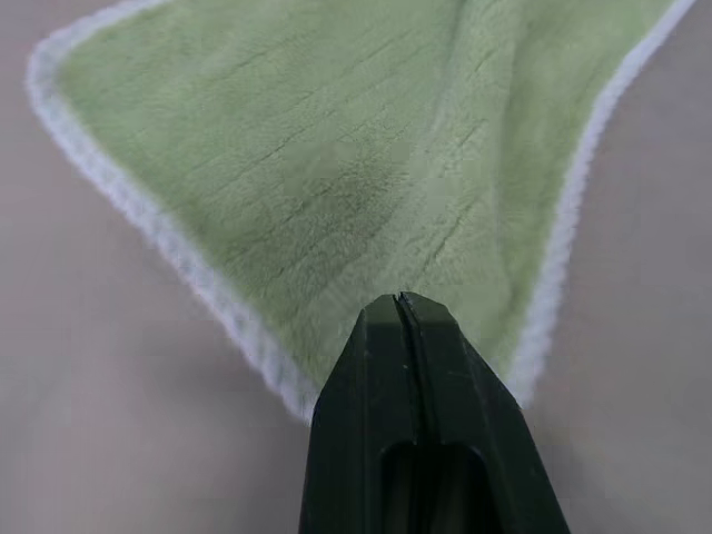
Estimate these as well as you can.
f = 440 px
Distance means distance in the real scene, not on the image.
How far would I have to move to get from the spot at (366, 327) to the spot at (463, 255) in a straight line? Approx. 0.053 m.
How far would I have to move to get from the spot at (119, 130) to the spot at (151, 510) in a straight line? Approx. 0.111 m.
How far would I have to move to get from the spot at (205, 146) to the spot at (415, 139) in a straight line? Approx. 0.067 m.
